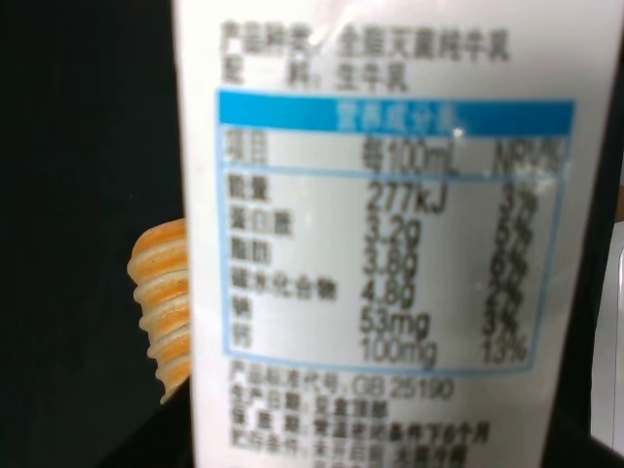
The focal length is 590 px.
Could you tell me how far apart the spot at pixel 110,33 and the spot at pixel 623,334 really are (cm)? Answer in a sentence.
The spot at pixel 110,33 and the spot at pixel 623,334 are 40.3 centimetres apart.
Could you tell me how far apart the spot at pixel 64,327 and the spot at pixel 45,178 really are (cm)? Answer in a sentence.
The spot at pixel 64,327 and the spot at pixel 45,178 are 10.5 centimetres apart.
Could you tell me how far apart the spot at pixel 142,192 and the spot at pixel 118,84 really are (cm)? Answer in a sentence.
The spot at pixel 142,192 and the spot at pixel 118,84 are 8.5 centimetres apart.
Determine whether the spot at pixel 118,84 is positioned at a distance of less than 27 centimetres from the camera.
No
